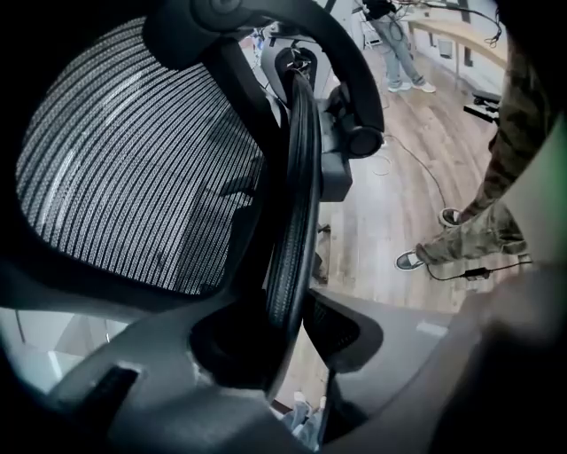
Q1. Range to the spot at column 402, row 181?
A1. 70.1 cm.

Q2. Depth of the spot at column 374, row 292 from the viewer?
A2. 65.4 cm.

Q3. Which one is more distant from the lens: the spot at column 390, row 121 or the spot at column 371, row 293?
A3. The spot at column 390, row 121.

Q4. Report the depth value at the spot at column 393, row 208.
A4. 71.0 cm.

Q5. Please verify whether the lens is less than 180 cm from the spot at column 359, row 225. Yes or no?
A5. Yes.

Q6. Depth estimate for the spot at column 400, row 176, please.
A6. 71.5 cm.

